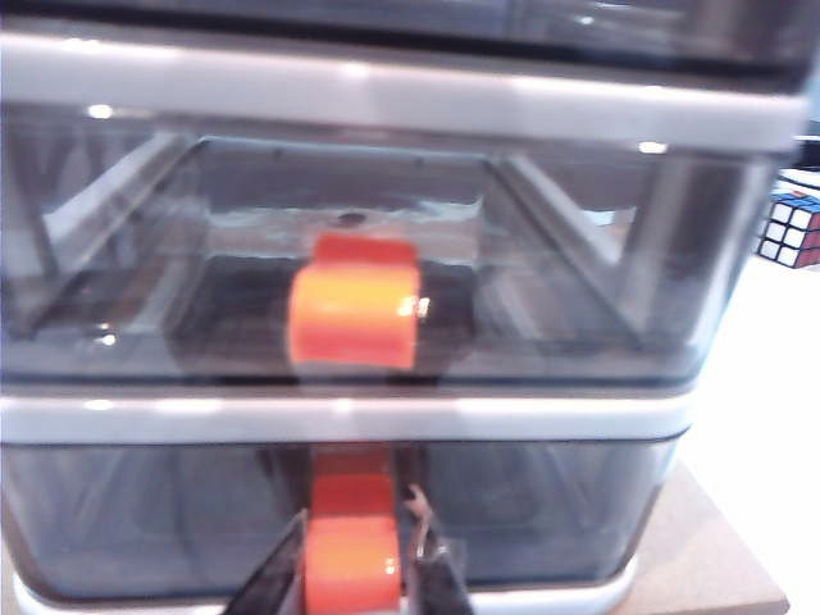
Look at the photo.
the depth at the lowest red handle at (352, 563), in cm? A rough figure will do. 9 centimeters.
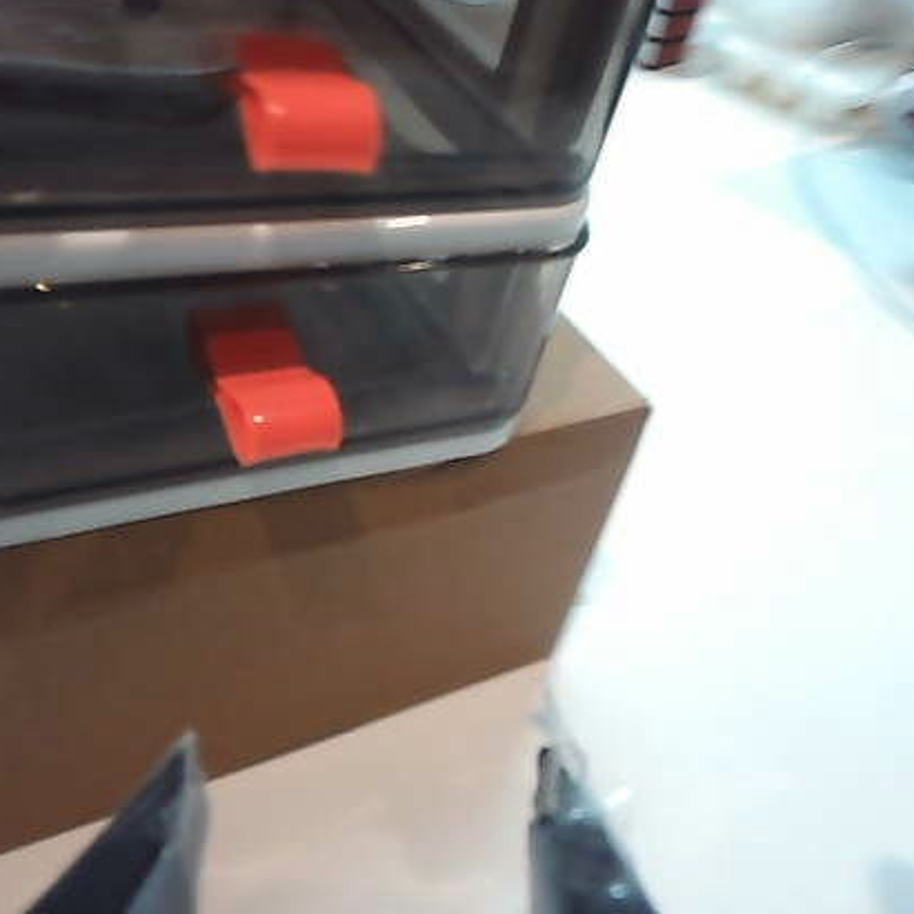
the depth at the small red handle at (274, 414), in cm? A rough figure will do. 15 centimeters.
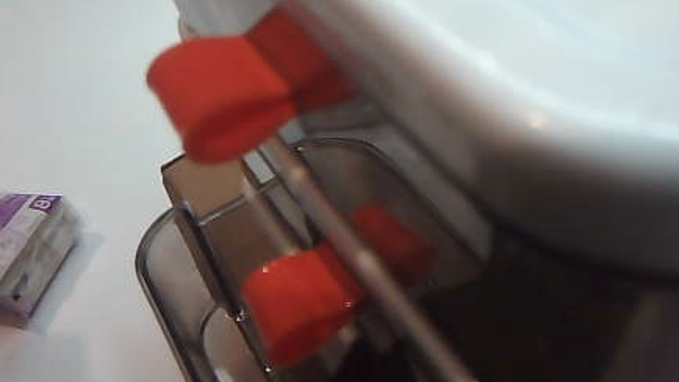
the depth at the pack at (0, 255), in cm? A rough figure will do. 31 centimeters.
